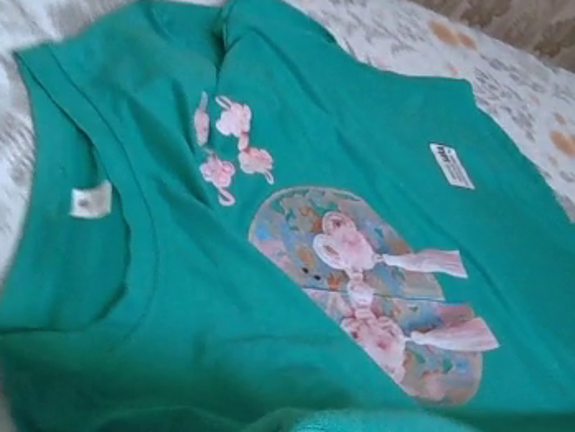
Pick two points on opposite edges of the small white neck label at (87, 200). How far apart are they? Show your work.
Physical span ≈ 2.1 cm
Endpoints: (71, 200), (112, 200)
Apparent span = 112 − 71 = 41 px
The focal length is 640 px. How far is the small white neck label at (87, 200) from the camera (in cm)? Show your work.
Depth = focal length × physical span ÷ apparent span = 640 × 2.1 ÷ 41 = 32.8 cm
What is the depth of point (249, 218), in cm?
38.4
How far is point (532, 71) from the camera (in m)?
0.792
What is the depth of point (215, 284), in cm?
33.9
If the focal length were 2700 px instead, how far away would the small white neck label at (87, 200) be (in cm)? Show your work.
Depth = focal length × physical span ÷ apparent span = 2700 × 2.1 ÷ 41 = 138.3 cm
